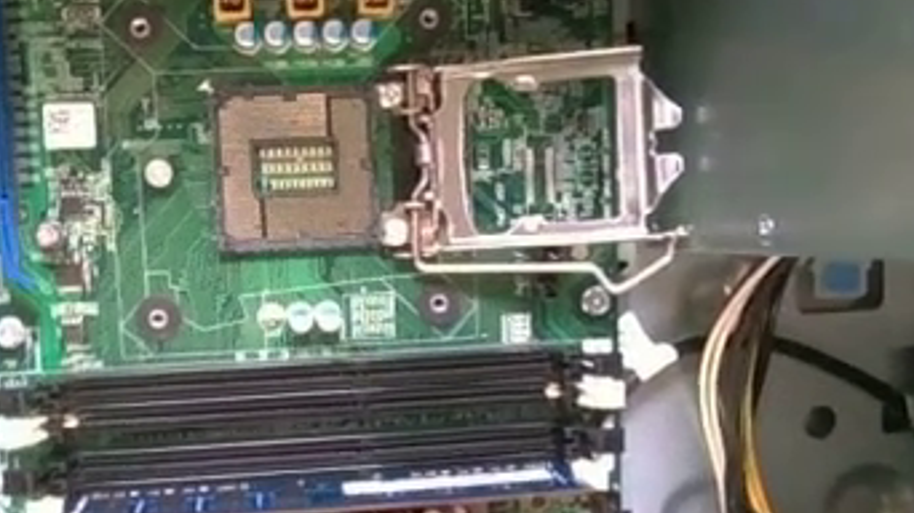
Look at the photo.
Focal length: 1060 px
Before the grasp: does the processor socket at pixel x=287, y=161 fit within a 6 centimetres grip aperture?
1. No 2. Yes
2
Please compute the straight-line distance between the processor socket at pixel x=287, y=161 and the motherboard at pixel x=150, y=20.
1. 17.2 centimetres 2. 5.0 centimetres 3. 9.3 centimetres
2
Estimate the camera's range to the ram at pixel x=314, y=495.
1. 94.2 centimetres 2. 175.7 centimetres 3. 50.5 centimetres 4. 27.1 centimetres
4
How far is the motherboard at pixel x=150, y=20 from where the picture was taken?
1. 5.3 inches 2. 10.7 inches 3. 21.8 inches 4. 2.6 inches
2
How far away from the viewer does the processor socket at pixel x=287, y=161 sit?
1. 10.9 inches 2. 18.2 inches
1
